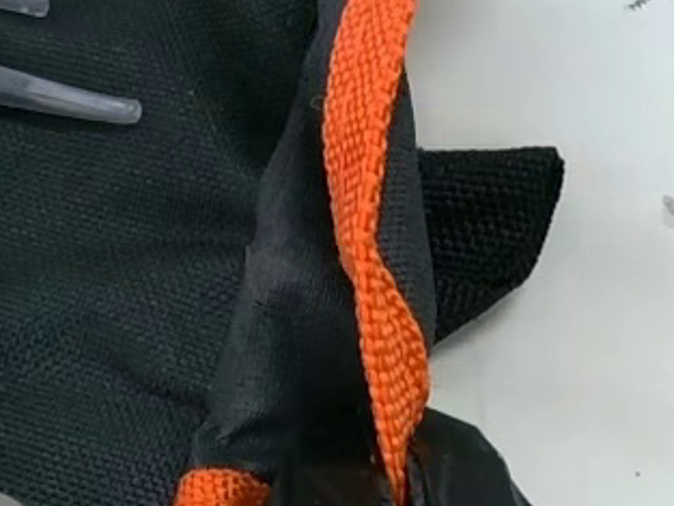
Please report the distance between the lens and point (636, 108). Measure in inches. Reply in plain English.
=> Point (636, 108) sits 5.5 inches from the camera.
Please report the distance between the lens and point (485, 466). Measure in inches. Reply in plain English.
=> The camera is separated from point (485, 466) by 3.0 inches.
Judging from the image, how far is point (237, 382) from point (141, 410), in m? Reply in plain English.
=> Taking depth into account, point (237, 382) and point (141, 410) are 0.012 metres apart.
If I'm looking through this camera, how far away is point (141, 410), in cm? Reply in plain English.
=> Point (141, 410) has a depth from the camera of 9.8 centimetres.
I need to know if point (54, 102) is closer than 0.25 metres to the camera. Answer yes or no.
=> yes
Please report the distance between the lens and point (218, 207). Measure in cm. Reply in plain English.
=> The z-distance from the camera to point (218, 207) is 11.5 centimetres.
